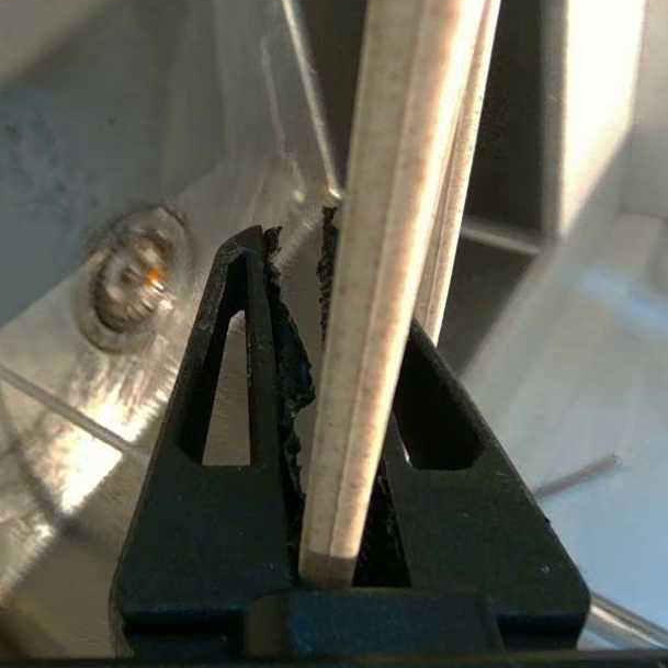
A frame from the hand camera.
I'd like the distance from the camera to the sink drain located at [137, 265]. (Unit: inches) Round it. 21 in
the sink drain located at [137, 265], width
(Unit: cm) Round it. 11 cm
